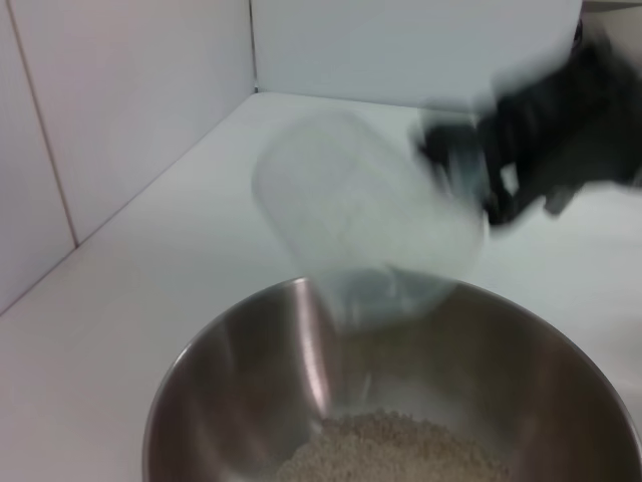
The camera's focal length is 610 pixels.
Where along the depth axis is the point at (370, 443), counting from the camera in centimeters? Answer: 36.7
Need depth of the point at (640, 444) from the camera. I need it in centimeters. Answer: 27.1
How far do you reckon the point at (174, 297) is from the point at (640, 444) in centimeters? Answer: 34.0
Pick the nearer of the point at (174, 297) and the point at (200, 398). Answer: point at (200, 398)
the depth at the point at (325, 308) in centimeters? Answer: 37.6
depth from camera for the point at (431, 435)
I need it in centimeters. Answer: 37.1
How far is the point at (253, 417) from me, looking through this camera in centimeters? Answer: 35.2
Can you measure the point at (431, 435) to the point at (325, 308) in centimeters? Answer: 9.9
